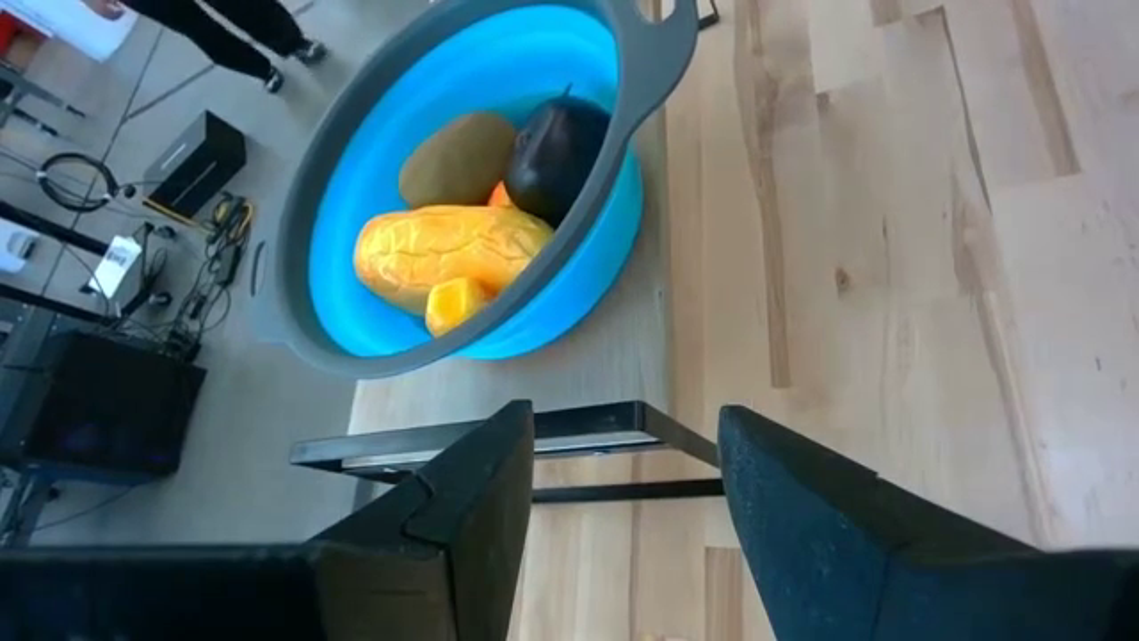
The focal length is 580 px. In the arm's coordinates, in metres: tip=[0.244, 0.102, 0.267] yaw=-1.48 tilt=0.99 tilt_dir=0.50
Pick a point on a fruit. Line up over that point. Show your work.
Fruit: at (467, 250)
Where the gripper would land: (855, 576)
Gap right in the image ≈ -0.095 m
Gap up in the image ≈ 0.113 m
Image right, in the arm's axes = (cos(yaw), sin(yaw)) = (cos(-1.48), sin(-1.48)) = (0.091, -0.996)
Image up, in the arm's axes = (-sin(yaw), cos(yaw)) = (0.996, 0.091)
Move = gap right · image right + gap up · image up = -0.095 · (0.091, -0.996) + 0.113 · (0.996, 0.091) = (0.104, 0.105) m
Goal = tip + move = (0.244, 0.102) + (0.104, 0.105) = (0.348, 0.207) m
Distance to move = √(0.104² + 0.105²) = 0.148 m
Lined up to begin with (within 0.02 m)? 0.148 ≥ 0.02, so no
